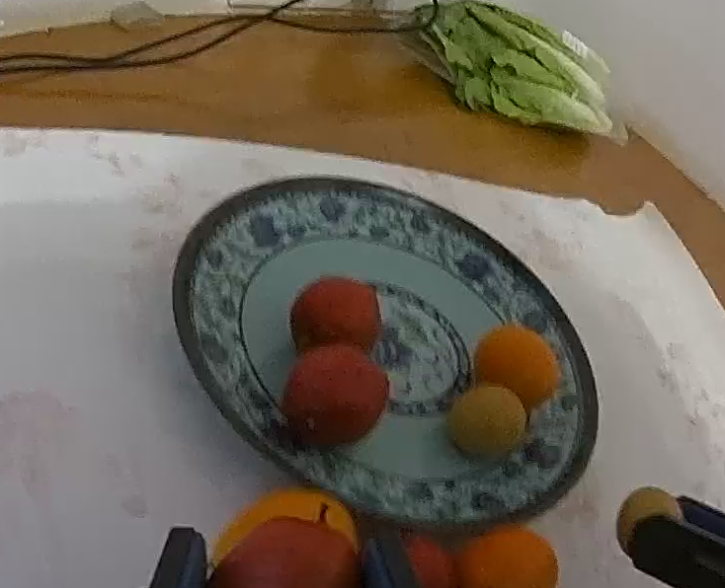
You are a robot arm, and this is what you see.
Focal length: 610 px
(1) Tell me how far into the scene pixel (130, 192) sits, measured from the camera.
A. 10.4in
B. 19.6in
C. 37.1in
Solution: A.
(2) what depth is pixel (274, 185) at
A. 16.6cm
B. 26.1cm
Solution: B.
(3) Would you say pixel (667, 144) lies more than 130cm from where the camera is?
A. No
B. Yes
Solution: A.
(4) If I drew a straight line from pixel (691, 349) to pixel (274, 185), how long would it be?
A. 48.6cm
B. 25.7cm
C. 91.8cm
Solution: B.
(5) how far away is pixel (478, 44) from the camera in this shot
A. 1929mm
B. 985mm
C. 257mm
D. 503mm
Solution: D.
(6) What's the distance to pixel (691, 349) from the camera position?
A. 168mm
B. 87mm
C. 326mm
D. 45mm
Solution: C.
